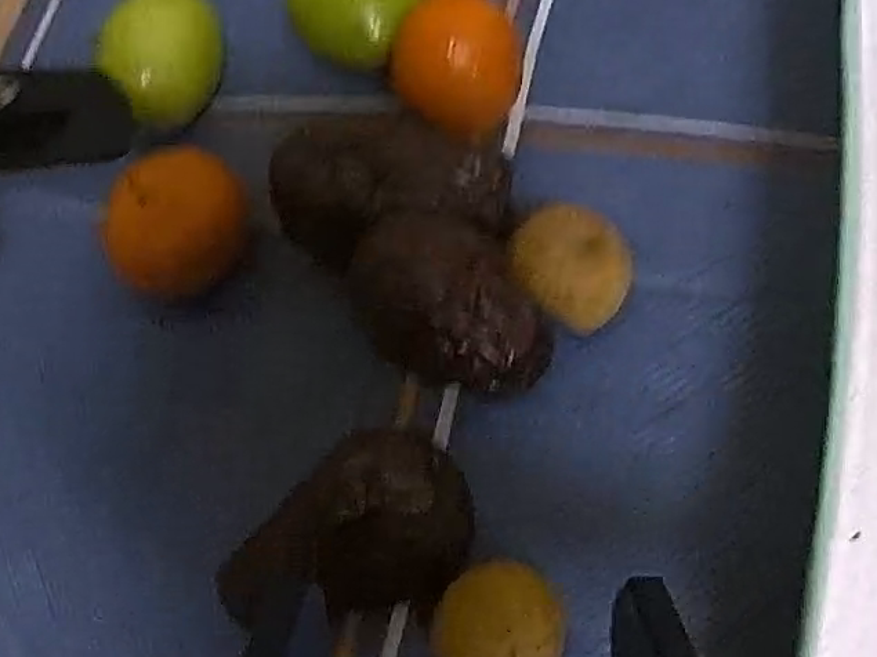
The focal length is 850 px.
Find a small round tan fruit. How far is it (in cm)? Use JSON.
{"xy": [568, 260], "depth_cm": 16.8}
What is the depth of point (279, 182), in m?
0.185
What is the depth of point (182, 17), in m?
0.221
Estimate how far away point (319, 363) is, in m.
0.196
